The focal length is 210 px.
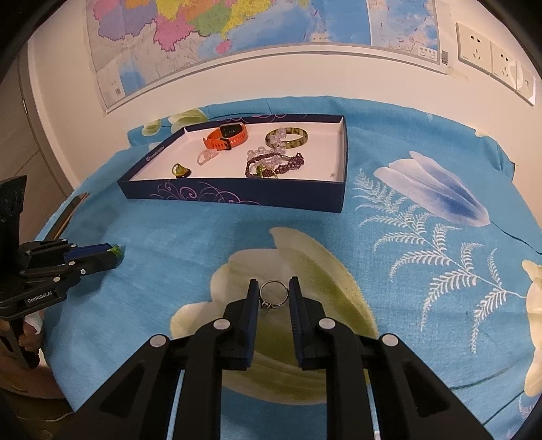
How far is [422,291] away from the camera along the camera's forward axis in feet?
0.365

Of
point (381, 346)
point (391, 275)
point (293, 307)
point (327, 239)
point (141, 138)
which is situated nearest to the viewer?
point (381, 346)

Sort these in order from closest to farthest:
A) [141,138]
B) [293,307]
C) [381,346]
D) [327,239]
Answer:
[381,346]
[293,307]
[327,239]
[141,138]

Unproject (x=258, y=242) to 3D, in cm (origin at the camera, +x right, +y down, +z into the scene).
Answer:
(-1.0, 0.7, 16.4)

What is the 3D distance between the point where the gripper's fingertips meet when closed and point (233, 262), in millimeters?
42

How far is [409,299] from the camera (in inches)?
4.35

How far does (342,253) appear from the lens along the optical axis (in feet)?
0.476

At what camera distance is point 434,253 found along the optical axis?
0.421 feet

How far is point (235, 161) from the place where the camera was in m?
0.259

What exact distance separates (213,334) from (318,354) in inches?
1.61

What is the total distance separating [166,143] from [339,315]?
14.80 inches

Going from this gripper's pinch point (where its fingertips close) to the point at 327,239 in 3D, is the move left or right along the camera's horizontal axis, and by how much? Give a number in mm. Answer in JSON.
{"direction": "right", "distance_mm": 41}

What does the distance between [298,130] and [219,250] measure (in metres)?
0.227

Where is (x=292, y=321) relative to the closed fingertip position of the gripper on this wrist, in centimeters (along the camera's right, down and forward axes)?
(0.8, 0.4, -3.8)

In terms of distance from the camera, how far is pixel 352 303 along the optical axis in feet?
0.388

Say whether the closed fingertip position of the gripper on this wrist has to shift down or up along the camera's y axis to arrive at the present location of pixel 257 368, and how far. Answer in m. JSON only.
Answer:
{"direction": "down", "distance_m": 0.040}

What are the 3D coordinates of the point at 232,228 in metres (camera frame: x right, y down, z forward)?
(-0.034, -0.005, 0.179)

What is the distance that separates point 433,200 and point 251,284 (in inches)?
7.73

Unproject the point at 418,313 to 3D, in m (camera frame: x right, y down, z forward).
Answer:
(0.094, 0.051, 0.103)

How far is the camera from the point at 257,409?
0.083 m

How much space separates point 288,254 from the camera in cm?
15.2

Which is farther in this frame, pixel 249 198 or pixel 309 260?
pixel 249 198

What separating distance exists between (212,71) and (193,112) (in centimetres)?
11.0

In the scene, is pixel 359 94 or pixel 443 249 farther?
pixel 359 94

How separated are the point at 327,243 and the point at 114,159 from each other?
0.583m

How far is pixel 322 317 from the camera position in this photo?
8.7 centimetres
